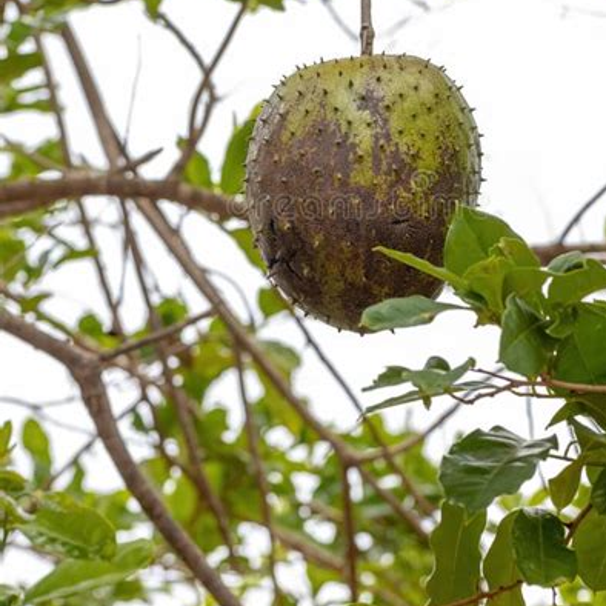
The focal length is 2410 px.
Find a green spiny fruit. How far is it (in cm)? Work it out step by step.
Position in the image: (357, 179)
Edges: (305, 308), (409, 56)
Span in the image = √((409 - 305)² + (308 - 56)²) = 273 px
True span ≈ 16.1 cm
Depth = focal length × true span / span in the image = 2410 × 16.1 / 273 = 142.1 cm
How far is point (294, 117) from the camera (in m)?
1.438
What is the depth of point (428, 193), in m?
1.408
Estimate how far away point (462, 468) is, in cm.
122.3
